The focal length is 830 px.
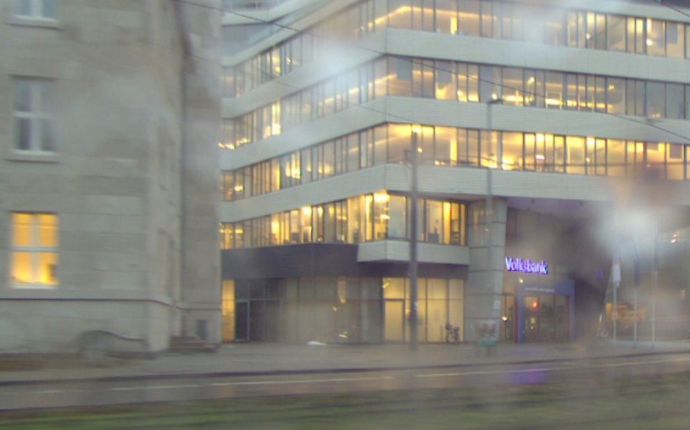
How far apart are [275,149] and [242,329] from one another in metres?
14.5

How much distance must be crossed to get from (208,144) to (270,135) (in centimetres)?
2147

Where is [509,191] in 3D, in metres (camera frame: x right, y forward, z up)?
(9.76, 49.23, 1.35)

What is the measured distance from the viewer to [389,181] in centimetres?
4703

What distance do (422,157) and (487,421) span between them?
124 feet

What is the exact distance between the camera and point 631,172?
49802 millimetres

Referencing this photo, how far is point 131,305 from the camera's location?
23751 mm

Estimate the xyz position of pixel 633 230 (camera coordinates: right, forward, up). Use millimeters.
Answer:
(13884, 39060, -644)

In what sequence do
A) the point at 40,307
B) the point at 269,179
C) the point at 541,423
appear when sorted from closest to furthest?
the point at 541,423, the point at 40,307, the point at 269,179

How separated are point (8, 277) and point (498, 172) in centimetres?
3067

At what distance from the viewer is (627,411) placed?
11163 mm

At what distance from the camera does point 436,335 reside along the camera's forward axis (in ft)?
151

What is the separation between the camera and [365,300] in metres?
49.1

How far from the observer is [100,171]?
24.1m

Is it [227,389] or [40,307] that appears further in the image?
[40,307]

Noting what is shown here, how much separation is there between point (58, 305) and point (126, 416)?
44.5ft

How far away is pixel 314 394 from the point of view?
1398 cm

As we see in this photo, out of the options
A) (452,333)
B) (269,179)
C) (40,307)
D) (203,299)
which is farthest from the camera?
(269,179)

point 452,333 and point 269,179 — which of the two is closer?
point 452,333

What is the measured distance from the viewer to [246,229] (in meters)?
62.2

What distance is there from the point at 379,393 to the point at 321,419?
4.28 m

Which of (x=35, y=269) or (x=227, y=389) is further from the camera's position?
(x=35, y=269)

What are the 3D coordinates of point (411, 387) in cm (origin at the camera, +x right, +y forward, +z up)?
(123, 1529, -307)
